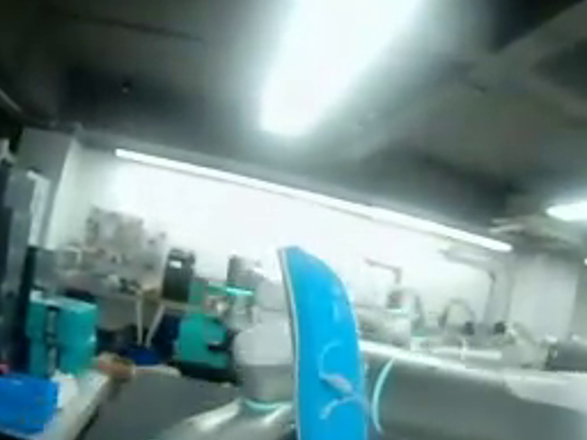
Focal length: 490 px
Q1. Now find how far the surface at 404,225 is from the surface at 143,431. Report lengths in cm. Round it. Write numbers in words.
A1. Five hundred five centimetres

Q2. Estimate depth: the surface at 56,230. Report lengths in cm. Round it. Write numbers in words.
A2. Five hundred ninety centimetres

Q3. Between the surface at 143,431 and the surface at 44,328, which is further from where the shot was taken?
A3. The surface at 44,328

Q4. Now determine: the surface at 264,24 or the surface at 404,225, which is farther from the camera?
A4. The surface at 404,225

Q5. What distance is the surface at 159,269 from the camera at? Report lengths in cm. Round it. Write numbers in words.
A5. Six hundred eight centimetres

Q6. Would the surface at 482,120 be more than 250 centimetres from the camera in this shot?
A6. Yes

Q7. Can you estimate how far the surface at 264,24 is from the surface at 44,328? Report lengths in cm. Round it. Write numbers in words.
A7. Two hundred seventy-five centimetres

